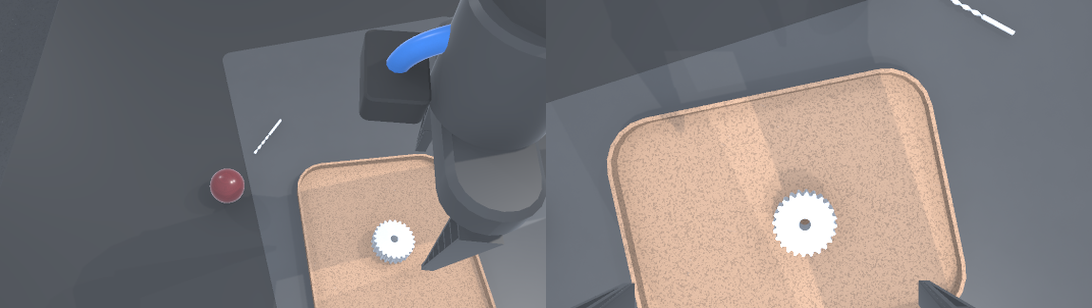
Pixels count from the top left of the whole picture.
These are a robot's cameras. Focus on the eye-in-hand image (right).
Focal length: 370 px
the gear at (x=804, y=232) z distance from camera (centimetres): 25.6
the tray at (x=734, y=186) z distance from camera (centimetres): 27.0
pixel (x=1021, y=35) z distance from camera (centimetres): 28.0
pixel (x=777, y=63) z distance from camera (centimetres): 27.2
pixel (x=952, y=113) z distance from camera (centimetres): 27.9
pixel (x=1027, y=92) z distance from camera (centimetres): 28.1
